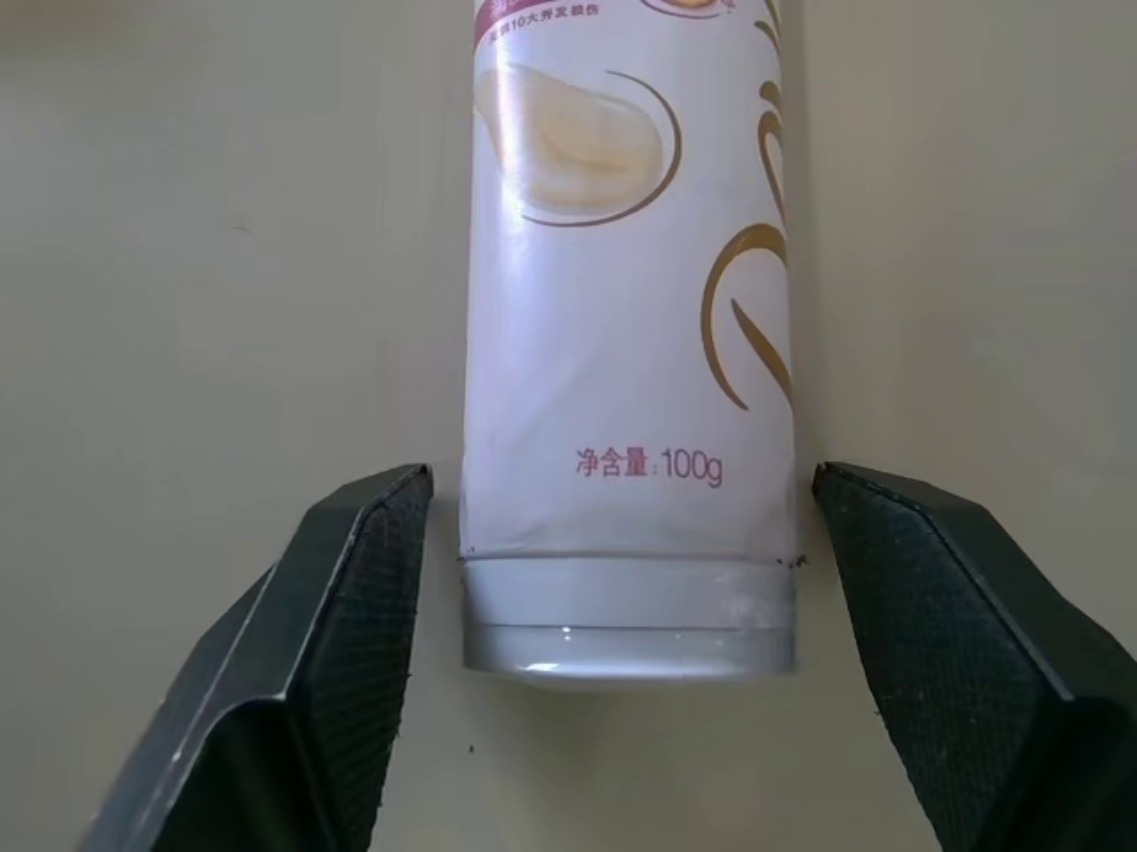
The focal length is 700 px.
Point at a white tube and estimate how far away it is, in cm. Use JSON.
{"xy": [620, 318], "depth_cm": 8.4}
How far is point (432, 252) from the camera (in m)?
0.121
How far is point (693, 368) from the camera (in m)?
0.083
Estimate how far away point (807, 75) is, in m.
0.125
